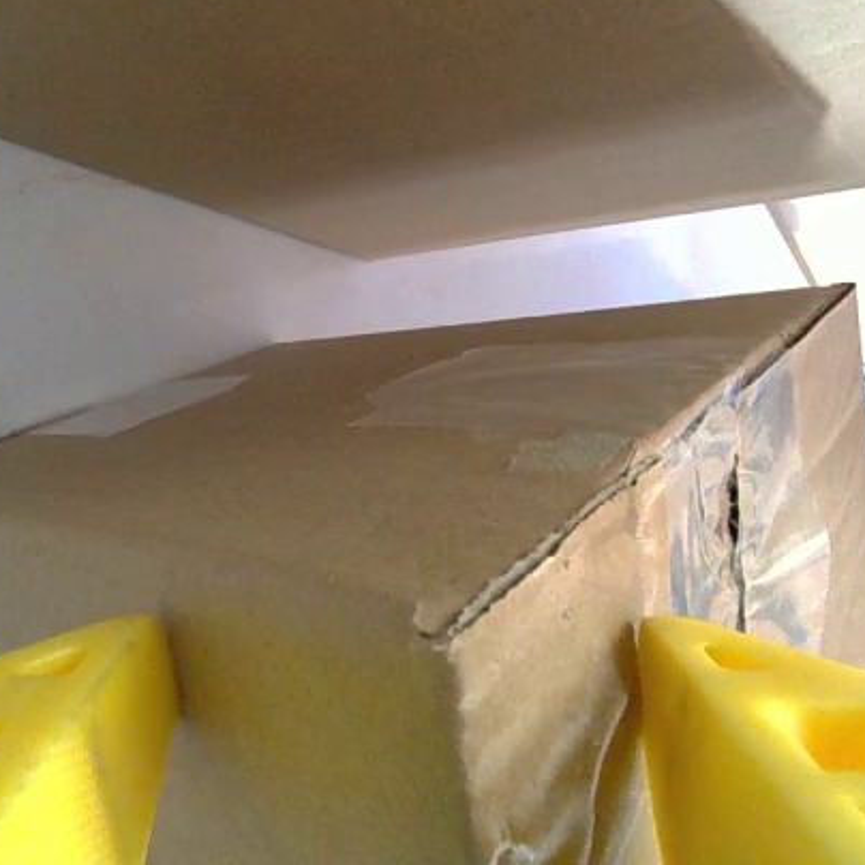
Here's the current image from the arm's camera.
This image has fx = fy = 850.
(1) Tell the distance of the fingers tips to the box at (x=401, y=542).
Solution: 1.9 cm
